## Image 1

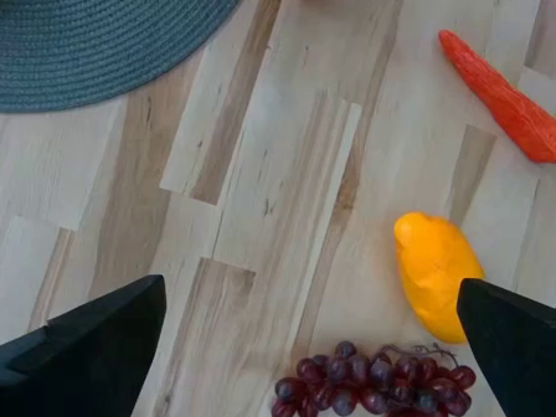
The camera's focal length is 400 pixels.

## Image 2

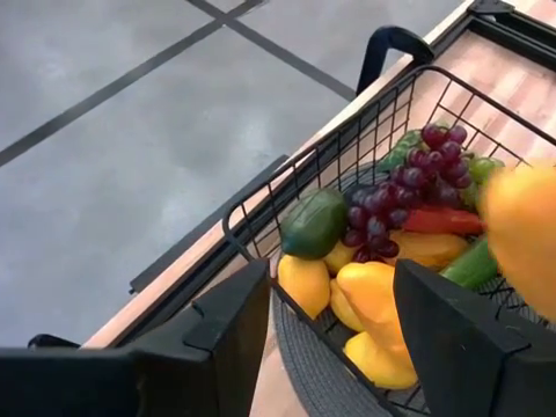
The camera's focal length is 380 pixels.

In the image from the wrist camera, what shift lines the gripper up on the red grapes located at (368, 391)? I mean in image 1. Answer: The gripper is lined up with the red grapes located at (368, 391) once it moves 4.7 centimetres right and 14.7 centimetres down.
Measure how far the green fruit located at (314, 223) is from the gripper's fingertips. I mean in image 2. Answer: The green fruit located at (314, 223) is located 22.9 centimetres from the end effector's fingertips.
